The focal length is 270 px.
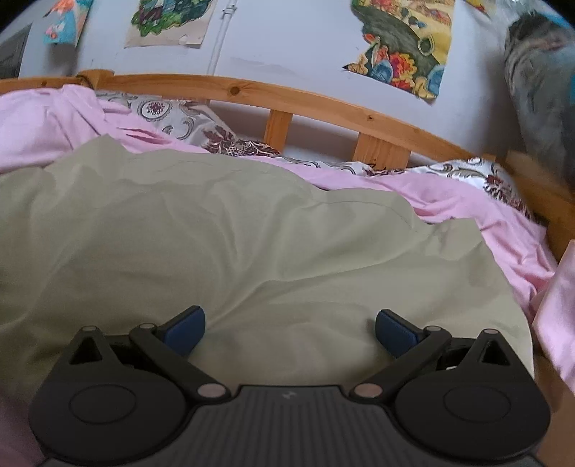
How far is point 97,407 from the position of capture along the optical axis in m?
0.039

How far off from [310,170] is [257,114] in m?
0.192

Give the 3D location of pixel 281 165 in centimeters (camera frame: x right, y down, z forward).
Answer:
(-1.7, -13.9, 42.8)

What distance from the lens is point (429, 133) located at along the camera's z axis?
1.503 feet

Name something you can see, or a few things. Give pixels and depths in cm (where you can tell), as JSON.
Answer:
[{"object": "wooden bed rail", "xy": [323, 104], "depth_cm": 45.6}, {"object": "pink bedsheet", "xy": [467, 212]}, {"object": "patterned white-and-maroon cover", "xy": [201, 125], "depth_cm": 44.6}, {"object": "large olive-beige garment", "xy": [234, 244]}]

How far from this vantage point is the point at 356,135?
0.491 m

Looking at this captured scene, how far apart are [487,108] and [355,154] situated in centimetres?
40.2

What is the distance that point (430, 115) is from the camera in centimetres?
49.5

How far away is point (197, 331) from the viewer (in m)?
0.109

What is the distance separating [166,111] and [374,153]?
412 mm

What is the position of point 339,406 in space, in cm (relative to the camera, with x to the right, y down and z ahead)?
(1.1, 3.5, 5.1)

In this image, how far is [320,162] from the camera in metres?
0.471

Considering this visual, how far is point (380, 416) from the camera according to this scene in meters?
0.046

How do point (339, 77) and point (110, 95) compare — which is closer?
point (110, 95)

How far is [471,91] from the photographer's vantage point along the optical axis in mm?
449

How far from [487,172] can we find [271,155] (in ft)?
1.290

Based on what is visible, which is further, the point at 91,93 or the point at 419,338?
the point at 91,93

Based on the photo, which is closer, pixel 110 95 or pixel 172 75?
pixel 110 95
